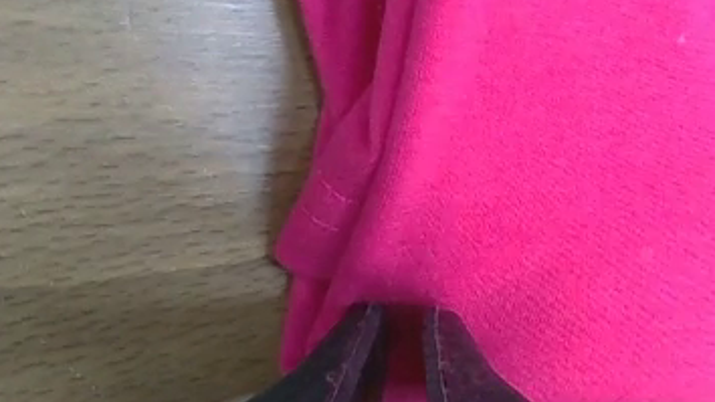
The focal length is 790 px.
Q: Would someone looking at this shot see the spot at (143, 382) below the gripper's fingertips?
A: Yes.
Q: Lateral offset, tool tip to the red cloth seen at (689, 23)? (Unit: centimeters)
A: The left-right offset of the red cloth seen at (689, 23) with respect to the end effector is 5.4 cm to the right.
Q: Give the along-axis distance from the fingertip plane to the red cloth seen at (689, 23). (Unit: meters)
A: Ignoring sideways offset, the red cloth seen at (689, 23) is ahead of the fingertips along the gripper's axis by 0.042 m.
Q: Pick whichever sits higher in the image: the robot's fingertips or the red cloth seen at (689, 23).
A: The red cloth seen at (689, 23) is higher in the image.
